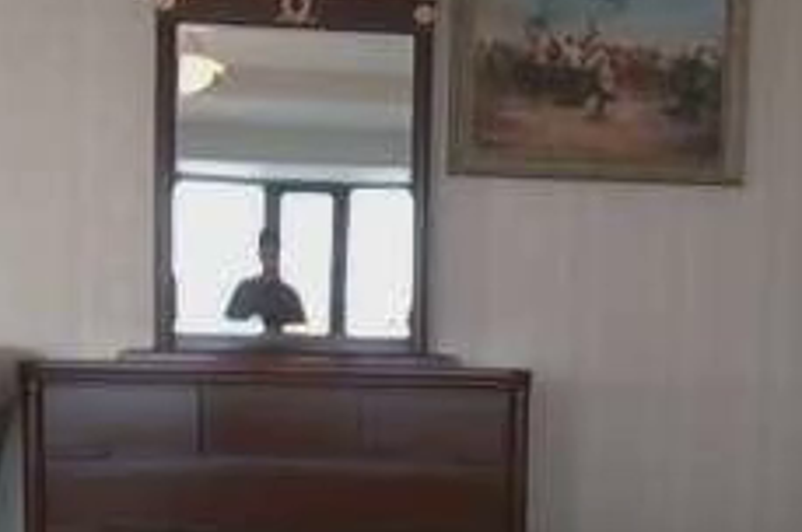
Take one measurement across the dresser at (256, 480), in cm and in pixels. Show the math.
True span ≈ 113.0 cm
Edges: (27, 486), (525, 475)
Apparent span = sqrt((525 - 27)^2 + (486 - 475)^2) = 498 px
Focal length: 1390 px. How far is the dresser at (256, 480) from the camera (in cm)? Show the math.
Distance = focal length * true span / apparent span = 1390 * 113.0 / 498 = 315.4 cm
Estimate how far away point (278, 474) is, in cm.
319.9
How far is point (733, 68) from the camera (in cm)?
375.6
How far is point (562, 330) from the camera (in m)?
3.76
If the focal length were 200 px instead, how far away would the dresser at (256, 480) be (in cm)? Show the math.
Distance = focal length * true span / apparent span = 200 * 113.0 / 498 = 45.4 cm
